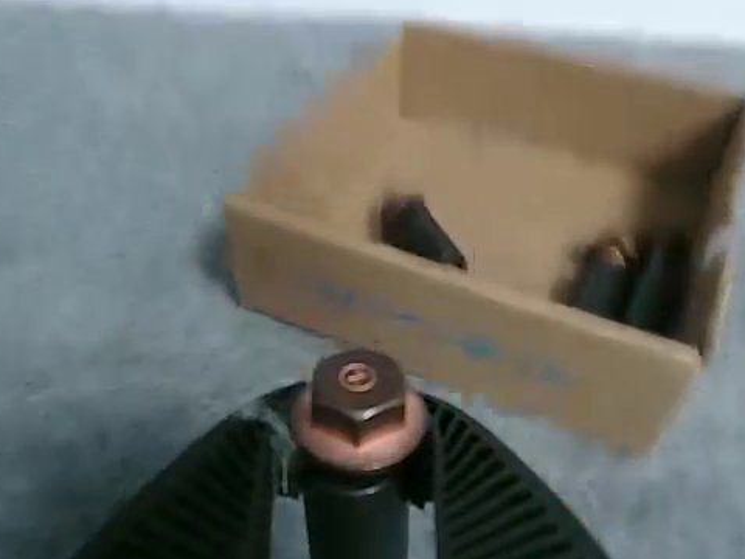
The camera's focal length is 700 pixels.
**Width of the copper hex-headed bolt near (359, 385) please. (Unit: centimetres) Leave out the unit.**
1.4

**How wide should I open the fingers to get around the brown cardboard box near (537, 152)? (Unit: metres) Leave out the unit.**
0.158

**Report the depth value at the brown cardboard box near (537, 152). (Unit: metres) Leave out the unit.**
0.334

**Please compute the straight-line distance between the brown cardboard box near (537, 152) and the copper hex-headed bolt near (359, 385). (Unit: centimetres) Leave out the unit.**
24.8

